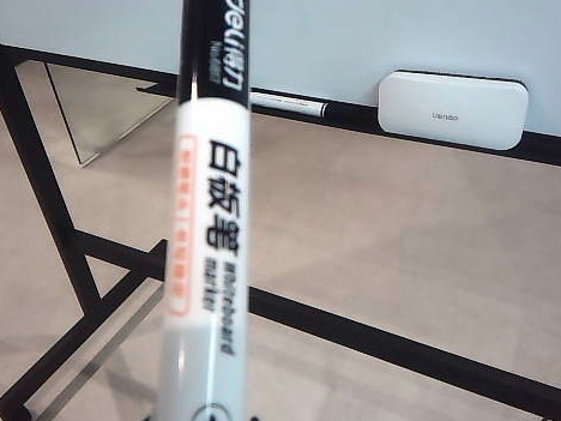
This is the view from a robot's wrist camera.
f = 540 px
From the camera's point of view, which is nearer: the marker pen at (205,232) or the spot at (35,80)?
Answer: The marker pen at (205,232)
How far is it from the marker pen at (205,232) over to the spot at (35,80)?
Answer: 2802 millimeters
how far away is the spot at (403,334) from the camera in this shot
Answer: 1196 millimeters
